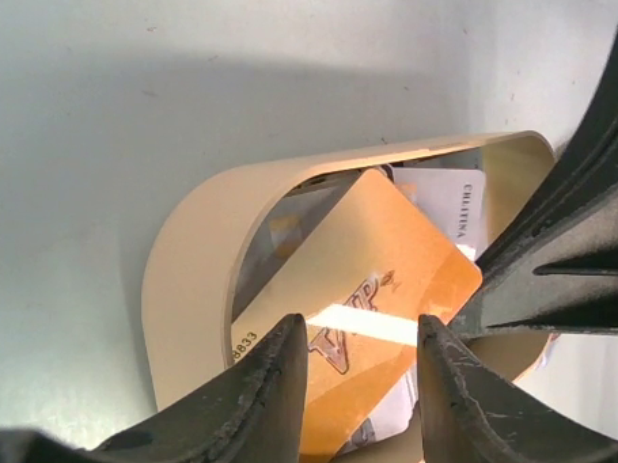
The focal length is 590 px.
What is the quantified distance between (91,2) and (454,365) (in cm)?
11.9

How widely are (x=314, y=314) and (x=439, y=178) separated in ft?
0.278

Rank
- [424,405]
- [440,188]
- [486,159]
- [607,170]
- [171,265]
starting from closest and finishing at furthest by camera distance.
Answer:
[424,405] < [171,265] < [607,170] < [440,188] < [486,159]

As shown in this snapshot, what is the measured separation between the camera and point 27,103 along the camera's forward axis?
5.43 inches

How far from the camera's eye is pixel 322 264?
0.163 m

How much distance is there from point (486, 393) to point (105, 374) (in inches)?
4.10

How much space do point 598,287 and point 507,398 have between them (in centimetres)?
12.9

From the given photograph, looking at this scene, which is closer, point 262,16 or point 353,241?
point 353,241

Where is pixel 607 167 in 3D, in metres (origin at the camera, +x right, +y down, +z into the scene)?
(0.095, -0.020, 0.177)

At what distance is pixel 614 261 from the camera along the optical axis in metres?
0.190

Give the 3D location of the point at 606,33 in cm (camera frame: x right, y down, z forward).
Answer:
(21.5, -14.3, 40.7)

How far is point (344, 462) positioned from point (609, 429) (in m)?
0.395

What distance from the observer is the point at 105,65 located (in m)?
0.150

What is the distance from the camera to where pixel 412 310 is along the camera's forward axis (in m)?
0.173

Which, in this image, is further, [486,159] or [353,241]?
[486,159]

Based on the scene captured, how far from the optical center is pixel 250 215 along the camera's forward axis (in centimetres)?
13.7

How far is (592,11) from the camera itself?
0.384 m

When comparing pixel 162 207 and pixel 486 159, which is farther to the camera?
pixel 486 159

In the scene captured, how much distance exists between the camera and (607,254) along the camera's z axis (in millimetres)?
189

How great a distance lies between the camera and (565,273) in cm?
18.8

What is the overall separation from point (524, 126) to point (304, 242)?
21.1 centimetres

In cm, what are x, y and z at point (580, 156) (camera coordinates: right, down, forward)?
(9.1, -2.5, 18.9)

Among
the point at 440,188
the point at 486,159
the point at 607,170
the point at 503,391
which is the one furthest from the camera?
the point at 486,159
